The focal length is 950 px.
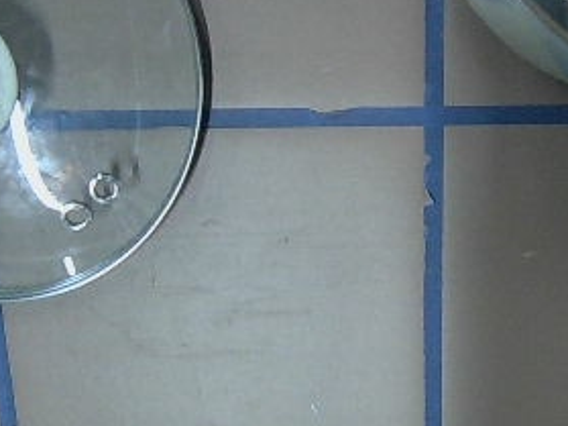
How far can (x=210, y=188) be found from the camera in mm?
488

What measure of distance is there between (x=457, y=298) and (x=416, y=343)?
0.032 meters

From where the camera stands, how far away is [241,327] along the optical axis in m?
0.498

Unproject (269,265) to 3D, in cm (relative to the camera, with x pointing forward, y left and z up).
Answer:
(49.1, 0.7, -2.7)

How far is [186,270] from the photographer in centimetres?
49.7

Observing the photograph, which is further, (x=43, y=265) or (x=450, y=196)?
(x=43, y=265)

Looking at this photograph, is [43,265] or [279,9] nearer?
[279,9]

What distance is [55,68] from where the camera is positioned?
488mm

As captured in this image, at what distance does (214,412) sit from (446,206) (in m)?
0.165

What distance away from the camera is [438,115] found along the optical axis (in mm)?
468

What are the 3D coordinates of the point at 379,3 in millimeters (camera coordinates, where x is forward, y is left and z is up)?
(463, -46, 99)

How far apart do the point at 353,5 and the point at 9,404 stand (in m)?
0.276

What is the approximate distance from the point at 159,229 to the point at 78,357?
8.3 cm

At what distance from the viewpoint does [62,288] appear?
50.2cm

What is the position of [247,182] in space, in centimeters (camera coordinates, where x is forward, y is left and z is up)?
(48.5, 1.8, 1.5)

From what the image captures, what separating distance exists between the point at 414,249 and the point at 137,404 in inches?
6.67

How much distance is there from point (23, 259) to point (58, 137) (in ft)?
0.217

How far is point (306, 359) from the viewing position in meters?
0.496

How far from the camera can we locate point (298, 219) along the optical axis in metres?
0.484

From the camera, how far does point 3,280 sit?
510 mm
